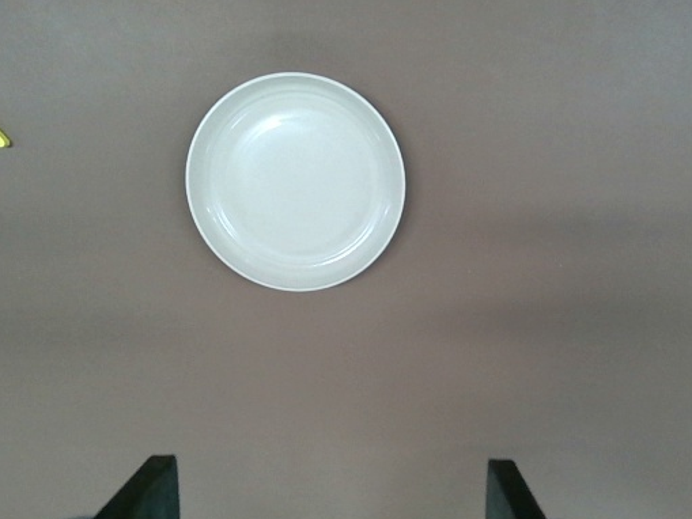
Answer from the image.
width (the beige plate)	20.0 cm
